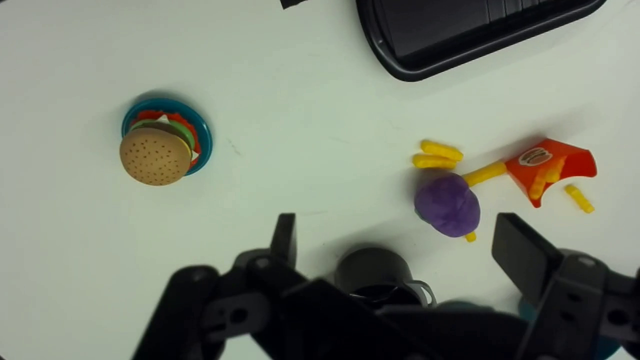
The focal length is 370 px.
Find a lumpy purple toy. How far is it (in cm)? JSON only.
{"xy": [447, 204], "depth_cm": 42.9}
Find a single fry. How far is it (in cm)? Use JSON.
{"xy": [580, 198], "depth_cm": 49.6}
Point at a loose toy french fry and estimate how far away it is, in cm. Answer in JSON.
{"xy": [486, 174], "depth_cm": 46.7}
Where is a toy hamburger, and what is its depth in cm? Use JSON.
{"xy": [156, 155], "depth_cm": 36.9}
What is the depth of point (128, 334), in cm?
57.6
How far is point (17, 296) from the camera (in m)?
0.526
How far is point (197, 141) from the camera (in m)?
0.416
